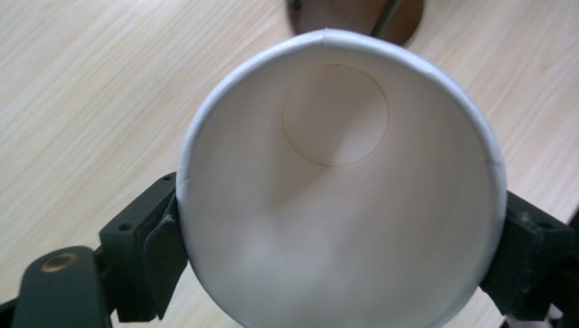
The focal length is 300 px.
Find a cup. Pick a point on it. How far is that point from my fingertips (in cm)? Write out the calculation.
Where the fingertips would meet: pixel (315, 183), depth ~ 11.4 cm
Cup: pixel (335, 205), depth ~ 11.0 cm
Forward = object depth - fingertip depth = 11.0 - 11.4 = -0.4 cm
Right of the fingertips ~ 0.7 cm
Down from the fingertips ~ 0.8 cm
Total distance = sqrt(forward**2 + right**2 + down**2) = sqrt((-0.4)**2 + 0.7**2 + 0.8**2) = 1.1 cm
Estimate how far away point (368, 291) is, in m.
0.09
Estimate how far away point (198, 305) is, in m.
0.20
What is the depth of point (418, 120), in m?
0.09
